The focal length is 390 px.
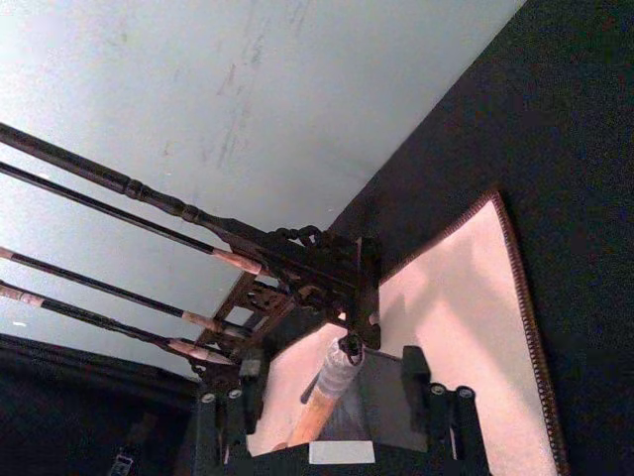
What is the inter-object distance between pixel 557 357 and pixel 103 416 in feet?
3.622

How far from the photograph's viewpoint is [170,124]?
1.384 feet

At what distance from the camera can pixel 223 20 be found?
0.330 m

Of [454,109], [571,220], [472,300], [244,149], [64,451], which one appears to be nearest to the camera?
[571,220]

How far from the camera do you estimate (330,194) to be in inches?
18.78

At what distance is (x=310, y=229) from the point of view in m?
0.328

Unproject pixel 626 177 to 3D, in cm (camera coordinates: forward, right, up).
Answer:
(16.8, 13.6, 2.7)

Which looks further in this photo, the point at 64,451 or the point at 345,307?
the point at 64,451

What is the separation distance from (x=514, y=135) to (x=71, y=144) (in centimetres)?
47.0

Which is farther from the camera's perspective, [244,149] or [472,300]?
[244,149]

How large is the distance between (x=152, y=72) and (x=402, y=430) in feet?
1.226

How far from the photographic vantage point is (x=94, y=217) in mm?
568

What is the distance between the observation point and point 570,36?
23.1cm

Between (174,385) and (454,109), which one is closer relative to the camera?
(454,109)

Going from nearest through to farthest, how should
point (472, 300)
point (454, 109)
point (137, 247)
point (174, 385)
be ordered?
point (472, 300)
point (454, 109)
point (137, 247)
point (174, 385)

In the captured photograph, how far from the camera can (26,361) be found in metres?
0.958

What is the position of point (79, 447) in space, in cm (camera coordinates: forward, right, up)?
(92.2, -56.1, -49.9)

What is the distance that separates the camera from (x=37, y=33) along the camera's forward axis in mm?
357

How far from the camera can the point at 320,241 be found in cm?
32.5

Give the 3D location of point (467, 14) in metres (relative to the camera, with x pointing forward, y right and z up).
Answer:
(0.304, 0.120, 0.176)

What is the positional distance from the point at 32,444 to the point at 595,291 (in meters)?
1.148

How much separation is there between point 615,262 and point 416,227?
0.527 ft

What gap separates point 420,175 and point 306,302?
0.151 meters
